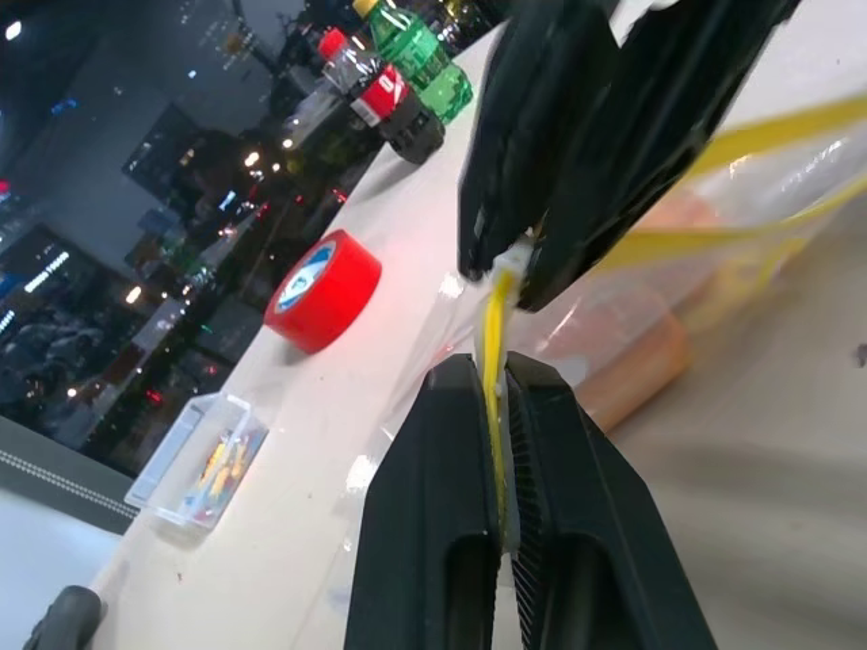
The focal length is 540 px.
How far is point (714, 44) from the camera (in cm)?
6.9
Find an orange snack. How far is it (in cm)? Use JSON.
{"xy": [634, 369], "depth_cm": 17.7}
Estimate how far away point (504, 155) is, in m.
0.09
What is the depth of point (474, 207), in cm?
9.2
